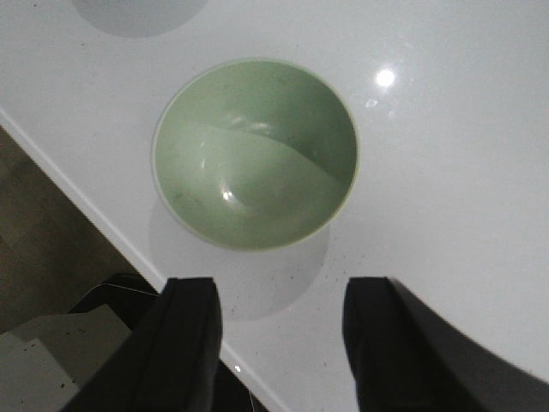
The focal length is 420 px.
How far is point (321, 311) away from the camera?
11.90 inches

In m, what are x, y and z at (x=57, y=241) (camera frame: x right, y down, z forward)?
(-0.567, 0.120, 1.128)

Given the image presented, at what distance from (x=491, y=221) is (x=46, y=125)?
1.169ft

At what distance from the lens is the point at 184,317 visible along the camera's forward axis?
0.091m

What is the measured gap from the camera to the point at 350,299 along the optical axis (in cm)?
10.3

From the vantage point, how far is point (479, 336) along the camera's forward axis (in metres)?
0.294

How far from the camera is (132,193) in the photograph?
0.331 m

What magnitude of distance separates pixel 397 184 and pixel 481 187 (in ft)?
0.202

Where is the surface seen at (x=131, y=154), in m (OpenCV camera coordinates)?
(-0.112, -0.033, 0.339)

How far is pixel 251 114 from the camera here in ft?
1.027

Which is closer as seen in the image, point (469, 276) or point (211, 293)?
point (211, 293)

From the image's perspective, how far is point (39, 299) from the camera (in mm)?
1092

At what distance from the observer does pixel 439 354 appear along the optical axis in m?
0.076

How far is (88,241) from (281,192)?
3.129 feet

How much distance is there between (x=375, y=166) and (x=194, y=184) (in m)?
0.138

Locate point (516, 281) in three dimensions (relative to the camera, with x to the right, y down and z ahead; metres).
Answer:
(0.173, 0.060, 0.302)

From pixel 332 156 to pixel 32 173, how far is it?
113.7 centimetres

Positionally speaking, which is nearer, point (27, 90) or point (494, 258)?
point (494, 258)

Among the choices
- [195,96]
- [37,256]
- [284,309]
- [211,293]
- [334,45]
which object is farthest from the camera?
[37,256]

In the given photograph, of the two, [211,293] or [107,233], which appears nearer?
[211,293]

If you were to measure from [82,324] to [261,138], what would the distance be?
63.9 centimetres

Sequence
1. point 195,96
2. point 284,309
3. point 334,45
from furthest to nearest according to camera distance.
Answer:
1. point 334,45
2. point 284,309
3. point 195,96

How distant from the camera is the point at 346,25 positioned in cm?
35.9
